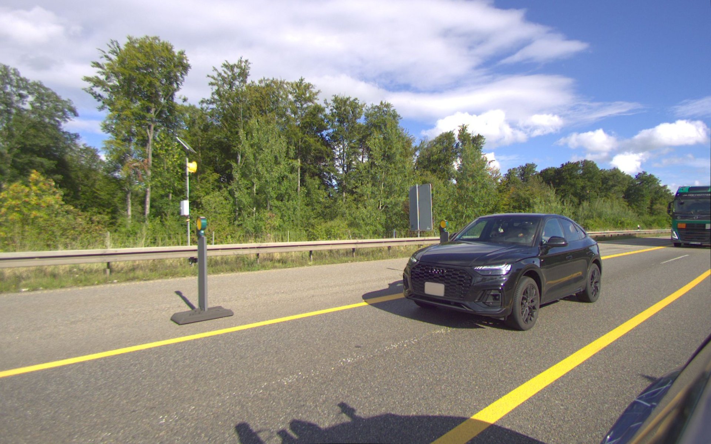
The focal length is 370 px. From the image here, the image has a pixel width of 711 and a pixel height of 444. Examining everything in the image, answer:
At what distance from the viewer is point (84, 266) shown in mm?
9366

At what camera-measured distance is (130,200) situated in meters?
50.9

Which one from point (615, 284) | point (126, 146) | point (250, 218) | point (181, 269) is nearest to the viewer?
point (615, 284)

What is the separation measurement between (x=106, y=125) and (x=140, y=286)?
54013 mm

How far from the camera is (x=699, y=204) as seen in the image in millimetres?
24036

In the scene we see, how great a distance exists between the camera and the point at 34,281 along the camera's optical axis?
7813mm

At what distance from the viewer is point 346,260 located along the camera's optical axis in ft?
42.9

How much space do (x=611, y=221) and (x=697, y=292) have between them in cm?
7805

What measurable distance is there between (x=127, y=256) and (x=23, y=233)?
10.2m

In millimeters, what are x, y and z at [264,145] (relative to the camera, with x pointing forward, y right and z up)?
(26786, -6295, 5095)

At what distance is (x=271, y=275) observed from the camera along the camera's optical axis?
9619 millimetres

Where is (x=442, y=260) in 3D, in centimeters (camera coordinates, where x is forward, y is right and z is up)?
(540, 135, -60)

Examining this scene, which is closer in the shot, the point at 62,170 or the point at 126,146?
the point at 126,146

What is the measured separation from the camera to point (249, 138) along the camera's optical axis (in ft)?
76.1

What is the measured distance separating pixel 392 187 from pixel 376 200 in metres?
5.06

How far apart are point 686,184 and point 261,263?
29.2 m

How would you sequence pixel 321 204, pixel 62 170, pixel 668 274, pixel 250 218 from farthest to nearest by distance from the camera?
1. pixel 62 170
2. pixel 321 204
3. pixel 250 218
4. pixel 668 274

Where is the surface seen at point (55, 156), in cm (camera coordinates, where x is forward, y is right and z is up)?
(6077, -4886, 980)

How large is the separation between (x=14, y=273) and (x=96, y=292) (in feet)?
6.40

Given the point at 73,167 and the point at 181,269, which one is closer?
the point at 181,269

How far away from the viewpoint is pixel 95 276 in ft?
28.2

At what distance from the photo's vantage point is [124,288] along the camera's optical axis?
761cm
